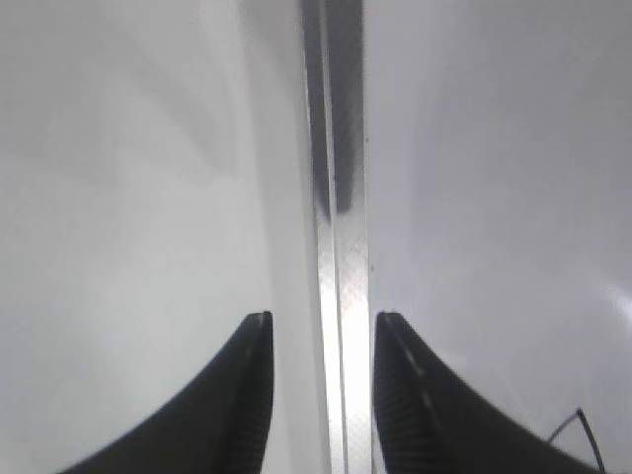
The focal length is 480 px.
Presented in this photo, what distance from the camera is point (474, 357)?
0.570 ft

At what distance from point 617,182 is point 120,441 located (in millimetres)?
149

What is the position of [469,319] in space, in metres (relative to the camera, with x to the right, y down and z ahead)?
(0.052, 0.034, 0.167)

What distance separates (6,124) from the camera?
0.131m

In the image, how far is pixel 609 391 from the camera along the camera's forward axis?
184 millimetres

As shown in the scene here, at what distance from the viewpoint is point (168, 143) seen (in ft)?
0.461

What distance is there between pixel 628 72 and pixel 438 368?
0.338 feet

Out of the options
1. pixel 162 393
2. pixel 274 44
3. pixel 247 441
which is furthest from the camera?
pixel 162 393

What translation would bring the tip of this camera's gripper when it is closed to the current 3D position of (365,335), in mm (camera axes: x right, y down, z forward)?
(15, 5, 50)

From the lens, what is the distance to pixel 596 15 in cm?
12.8

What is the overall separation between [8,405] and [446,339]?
15.5cm

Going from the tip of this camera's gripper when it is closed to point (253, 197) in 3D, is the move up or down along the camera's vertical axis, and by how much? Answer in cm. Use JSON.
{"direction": "up", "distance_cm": 4.2}

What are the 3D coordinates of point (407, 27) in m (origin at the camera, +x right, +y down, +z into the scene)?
(0.024, -0.050, 0.127)

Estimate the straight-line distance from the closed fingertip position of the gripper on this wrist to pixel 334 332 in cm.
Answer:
4.9

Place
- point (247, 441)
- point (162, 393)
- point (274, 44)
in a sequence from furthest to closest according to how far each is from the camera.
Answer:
point (162, 393)
point (274, 44)
point (247, 441)

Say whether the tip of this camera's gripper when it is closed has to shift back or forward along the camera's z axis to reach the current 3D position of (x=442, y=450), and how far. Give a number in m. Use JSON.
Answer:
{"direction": "back", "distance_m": 0.054}

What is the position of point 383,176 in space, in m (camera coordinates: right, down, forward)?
(0.020, -0.013, 0.144)

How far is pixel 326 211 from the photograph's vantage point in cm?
14.9

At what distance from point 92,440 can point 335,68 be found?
164mm

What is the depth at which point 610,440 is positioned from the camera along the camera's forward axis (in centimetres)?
19.6

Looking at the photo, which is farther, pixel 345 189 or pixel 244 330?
pixel 345 189

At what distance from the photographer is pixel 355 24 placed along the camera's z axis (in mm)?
125

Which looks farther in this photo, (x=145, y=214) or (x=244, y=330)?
(x=145, y=214)

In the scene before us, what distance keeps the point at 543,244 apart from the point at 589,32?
6.3 cm

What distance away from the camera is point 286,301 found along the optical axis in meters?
0.165

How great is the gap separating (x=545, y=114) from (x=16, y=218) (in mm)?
155
